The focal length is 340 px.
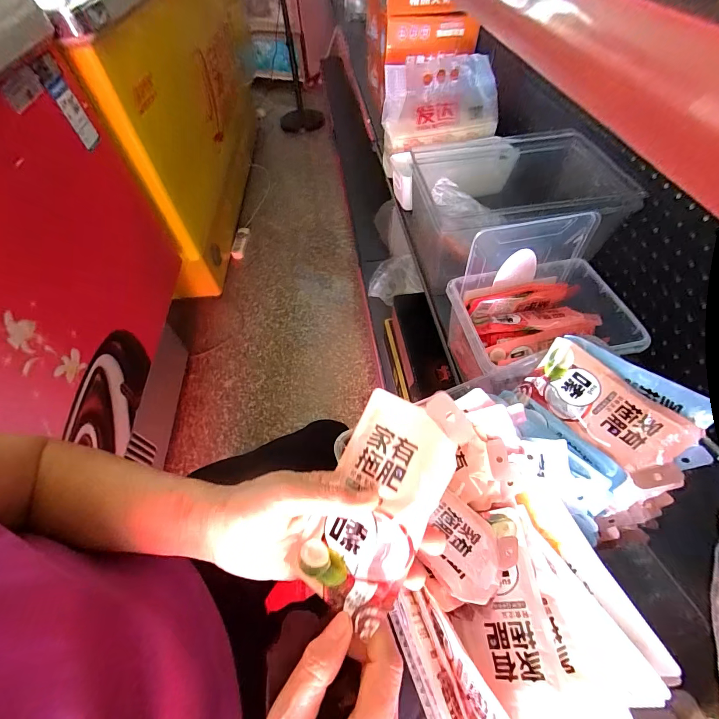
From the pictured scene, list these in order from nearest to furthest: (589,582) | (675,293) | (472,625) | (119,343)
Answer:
(472,625)
(589,582)
(675,293)
(119,343)

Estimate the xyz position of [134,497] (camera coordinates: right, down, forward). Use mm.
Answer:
(-167, 103, 251)

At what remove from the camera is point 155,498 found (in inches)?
9.67

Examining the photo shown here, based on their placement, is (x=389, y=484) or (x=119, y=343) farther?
(x=119, y=343)

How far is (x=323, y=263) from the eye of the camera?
1.479 metres

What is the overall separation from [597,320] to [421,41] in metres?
1.079

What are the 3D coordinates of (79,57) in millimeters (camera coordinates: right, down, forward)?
(-596, -643, 734)

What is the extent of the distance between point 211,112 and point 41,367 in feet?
4.203

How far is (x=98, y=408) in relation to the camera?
0.635 m

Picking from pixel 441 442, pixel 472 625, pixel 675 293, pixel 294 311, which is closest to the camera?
pixel 441 442

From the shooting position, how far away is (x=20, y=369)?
502 millimetres

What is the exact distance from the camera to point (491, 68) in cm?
86.3

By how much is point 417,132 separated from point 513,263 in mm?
548

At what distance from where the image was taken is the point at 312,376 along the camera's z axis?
116.2cm

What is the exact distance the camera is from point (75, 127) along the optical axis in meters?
0.705

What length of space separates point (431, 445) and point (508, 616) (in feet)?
0.540

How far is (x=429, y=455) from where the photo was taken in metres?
0.224

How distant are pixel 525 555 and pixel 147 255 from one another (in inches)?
37.97

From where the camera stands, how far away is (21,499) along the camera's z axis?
258 millimetres

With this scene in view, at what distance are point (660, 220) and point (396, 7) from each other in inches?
45.89

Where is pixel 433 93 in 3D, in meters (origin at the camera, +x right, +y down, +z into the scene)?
(0.177, -0.638, 0.838)

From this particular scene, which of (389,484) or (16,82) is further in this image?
(16,82)

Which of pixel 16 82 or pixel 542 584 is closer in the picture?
pixel 542 584
